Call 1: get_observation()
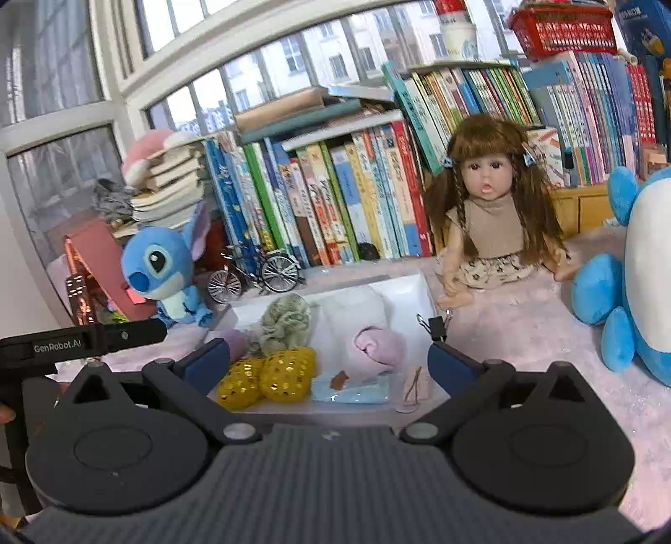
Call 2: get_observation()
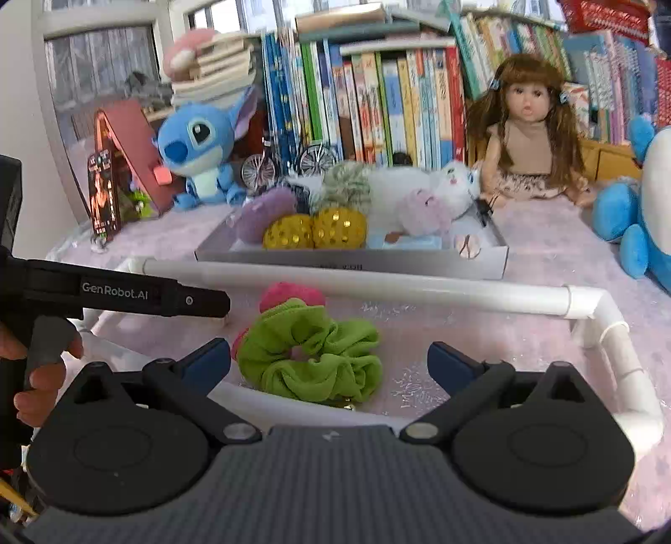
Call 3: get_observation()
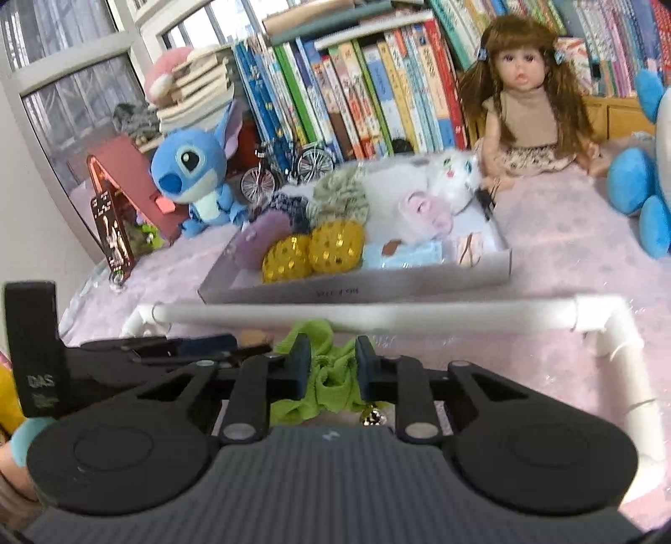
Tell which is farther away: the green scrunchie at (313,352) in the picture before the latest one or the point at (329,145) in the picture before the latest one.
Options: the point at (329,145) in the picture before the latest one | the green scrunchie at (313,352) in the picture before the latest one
the point at (329,145) in the picture before the latest one
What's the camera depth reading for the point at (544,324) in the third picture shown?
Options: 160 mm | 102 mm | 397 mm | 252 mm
160 mm
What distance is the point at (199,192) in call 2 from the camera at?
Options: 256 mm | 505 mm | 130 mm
505 mm
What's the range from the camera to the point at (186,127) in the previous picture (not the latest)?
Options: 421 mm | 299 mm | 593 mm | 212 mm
421 mm
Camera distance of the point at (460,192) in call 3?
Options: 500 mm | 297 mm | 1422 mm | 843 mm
297 mm
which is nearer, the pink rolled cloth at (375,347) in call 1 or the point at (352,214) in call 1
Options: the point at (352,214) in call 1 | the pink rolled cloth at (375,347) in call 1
the pink rolled cloth at (375,347) in call 1
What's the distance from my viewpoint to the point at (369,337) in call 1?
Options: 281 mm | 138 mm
281 mm
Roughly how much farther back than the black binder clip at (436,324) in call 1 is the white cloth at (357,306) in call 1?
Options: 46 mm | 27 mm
46 mm
